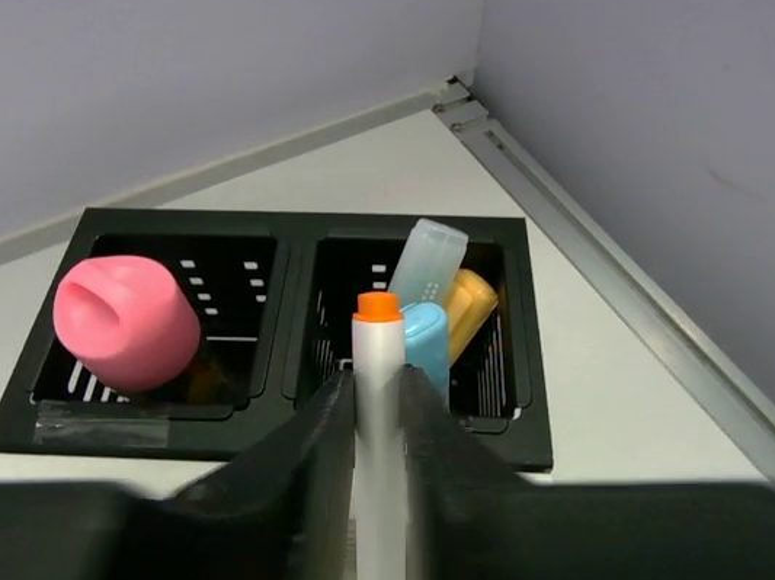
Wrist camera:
**I want to know how far the thin white orange-tipped stick is from the camera. In cm, please. Tell me briefly.**
Around 14.0 cm.

**From this photo, how wide is the stubby pink cylinder? In cm, please. Tell me briefly.**
5.0 cm, roughly.

**I'd like to know the distance between the thin white orange-tipped stick at column 380, row 465 and the metal rail at column 628, row 291. In cm, please. Tell me briefly.**
Looks like 30.5 cm.

